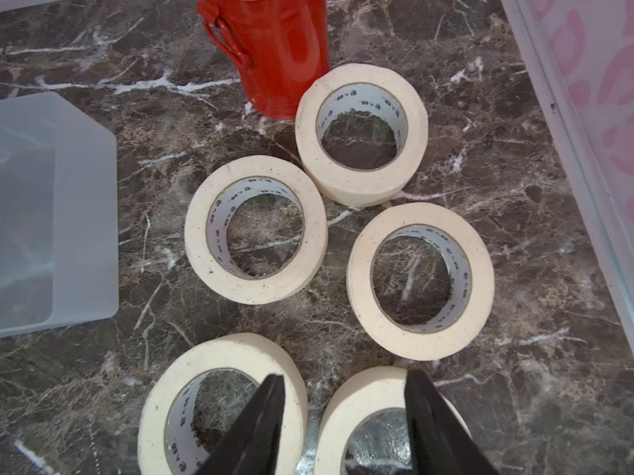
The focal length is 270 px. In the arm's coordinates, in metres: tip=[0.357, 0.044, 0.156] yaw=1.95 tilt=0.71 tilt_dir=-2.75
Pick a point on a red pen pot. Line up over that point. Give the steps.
Red pen pot: pixel (279, 54)
Spot straight below the gripper: (342, 342)
Gap right in the image ≈ -0.048 m
Gap up in the image ≈ 0.198 m
Image right, in the arm's axes = (cos(yaw), sin(yaw)) = (cos(1.95), sin(1.95)) = (-0.370, 0.929)
Image up, in the arm's axes = (-sin(yaw), cos(yaw)) = (-0.929, -0.370)
Move = gap right * image right + gap up * image up = -0.048 * (-0.370, 0.929) + 0.198 * (-0.929, -0.370) = (-0.166, -0.118) m
Target = tip + move = (0.357, 0.044) + (-0.166, -0.118) = (0.191, -0.074) m
Length of the move = sqrt((-0.166)^2 + (-0.118)^2) = 0.204 m
Lined up to begin with (within 0.02 m)? 0.204 >= 0.02, so no
